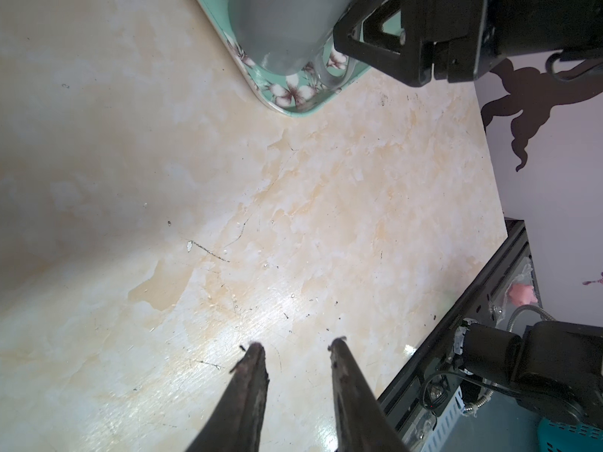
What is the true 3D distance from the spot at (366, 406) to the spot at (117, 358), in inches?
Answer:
Approx. 6.7 inches.
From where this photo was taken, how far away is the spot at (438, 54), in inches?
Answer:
Approx. 5.6 inches.
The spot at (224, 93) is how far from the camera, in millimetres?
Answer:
Approx. 204 millimetres.
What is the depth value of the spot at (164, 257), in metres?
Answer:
Approx. 0.179 metres.
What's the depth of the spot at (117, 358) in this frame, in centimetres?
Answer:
Approx. 16.5 centimetres.
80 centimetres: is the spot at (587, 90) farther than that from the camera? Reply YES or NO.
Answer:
NO.
